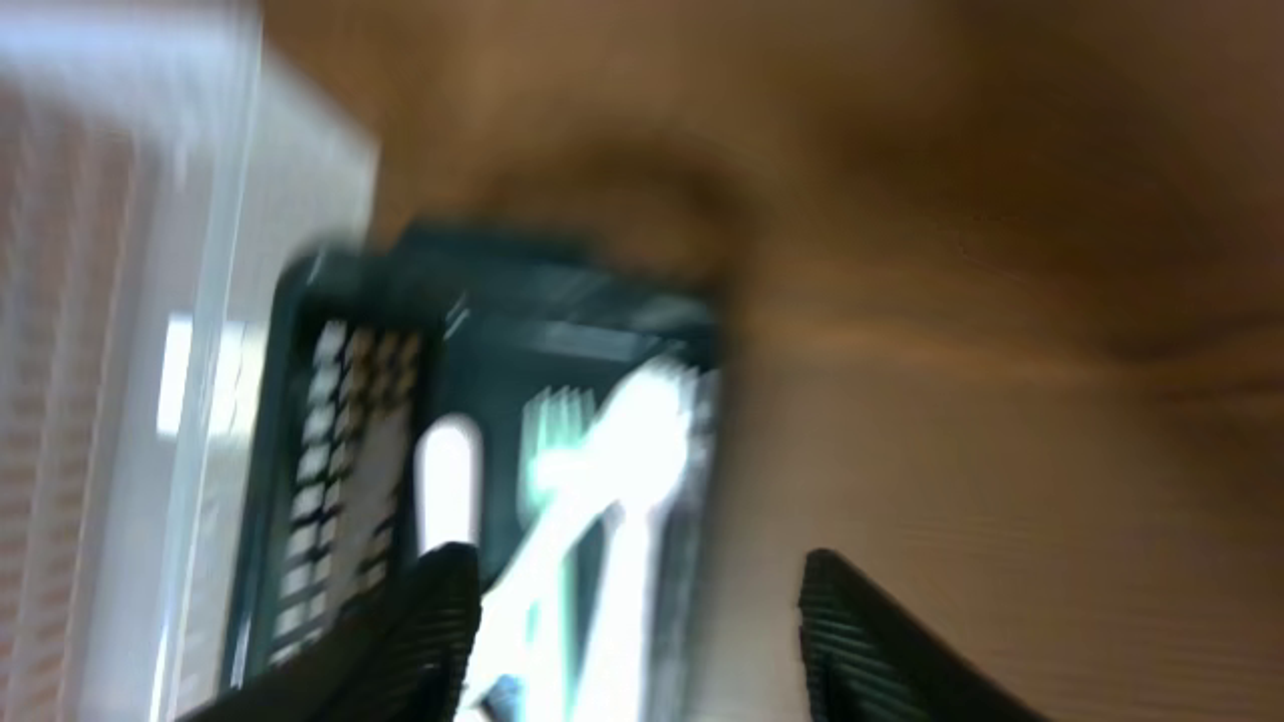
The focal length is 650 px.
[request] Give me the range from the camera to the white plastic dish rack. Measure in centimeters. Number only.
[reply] 26.7
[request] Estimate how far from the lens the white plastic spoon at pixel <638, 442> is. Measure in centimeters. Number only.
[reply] 23.2
